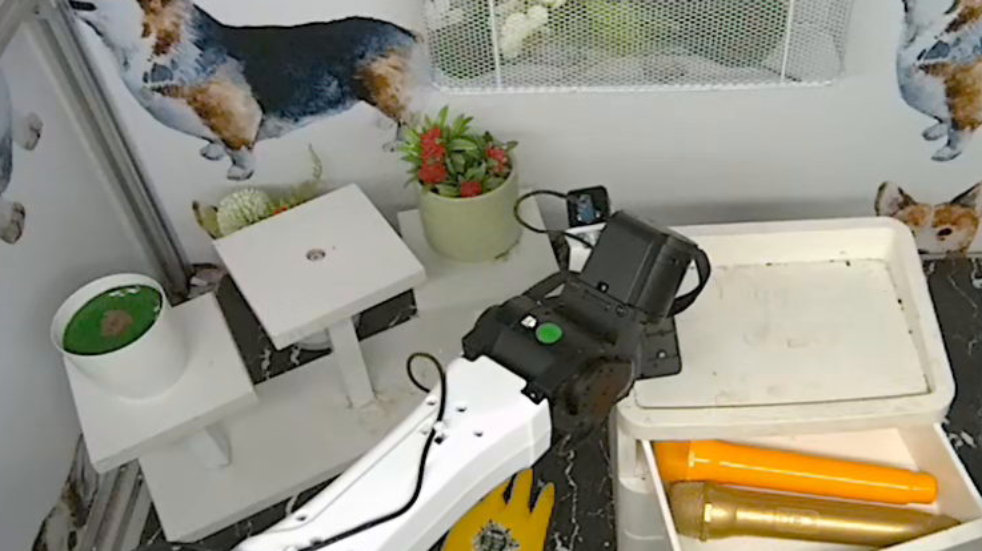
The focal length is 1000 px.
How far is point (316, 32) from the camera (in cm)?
104.0
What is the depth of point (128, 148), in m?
1.110
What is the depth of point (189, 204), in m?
1.192
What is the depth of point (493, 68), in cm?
90.8
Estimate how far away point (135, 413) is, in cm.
90.7
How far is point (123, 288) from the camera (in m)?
0.904
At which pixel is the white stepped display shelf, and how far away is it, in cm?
(199, 445), 100.5 cm
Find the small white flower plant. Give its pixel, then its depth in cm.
(239, 208), 106.9 cm
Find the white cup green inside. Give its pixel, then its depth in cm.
(123, 330), 86.9 cm
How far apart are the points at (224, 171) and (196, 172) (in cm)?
3.1
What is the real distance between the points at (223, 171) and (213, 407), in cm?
37.4
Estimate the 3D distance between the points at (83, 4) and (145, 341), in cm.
39.2
